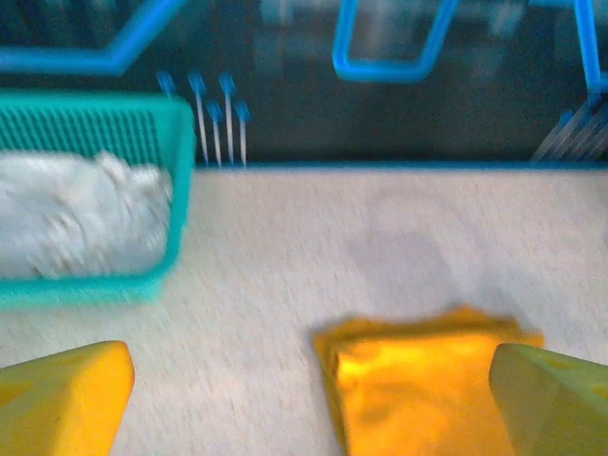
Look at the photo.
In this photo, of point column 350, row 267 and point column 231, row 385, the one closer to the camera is point column 231, row 385.
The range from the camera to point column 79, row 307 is 39.5 cm.
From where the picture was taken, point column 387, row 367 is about 38.7 cm away.
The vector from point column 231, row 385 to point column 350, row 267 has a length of 19.5 cm.
